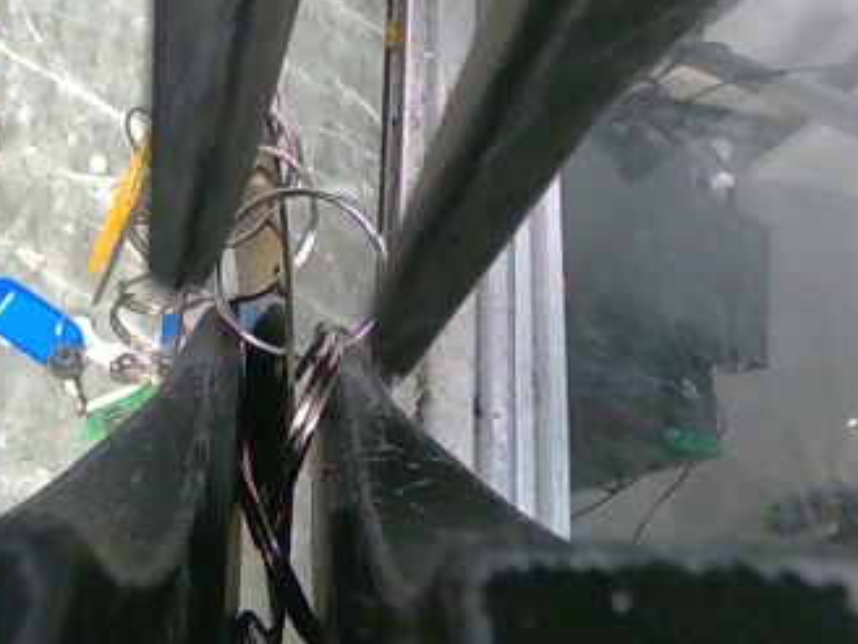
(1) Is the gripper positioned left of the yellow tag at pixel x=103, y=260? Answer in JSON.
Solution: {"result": false}
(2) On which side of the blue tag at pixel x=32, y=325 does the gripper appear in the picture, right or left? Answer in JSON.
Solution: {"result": "right"}
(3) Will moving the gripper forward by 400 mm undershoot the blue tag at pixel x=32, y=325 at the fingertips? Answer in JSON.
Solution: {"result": false}
